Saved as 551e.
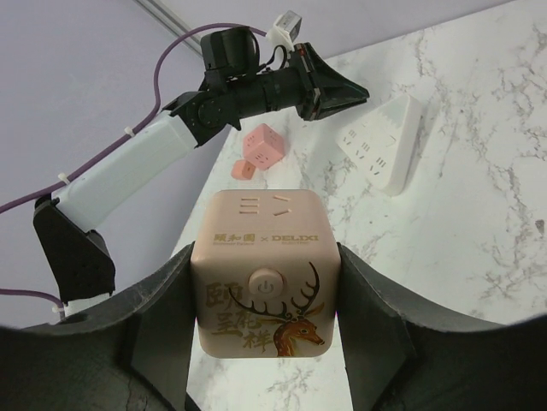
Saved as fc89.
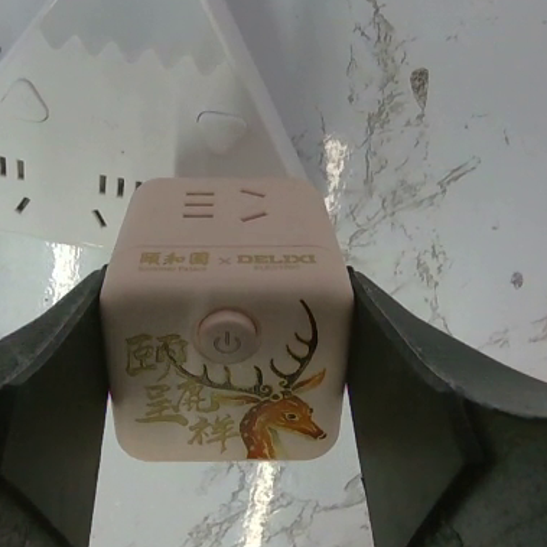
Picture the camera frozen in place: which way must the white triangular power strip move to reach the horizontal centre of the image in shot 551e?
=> Left.
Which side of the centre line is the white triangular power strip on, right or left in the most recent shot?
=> Left.
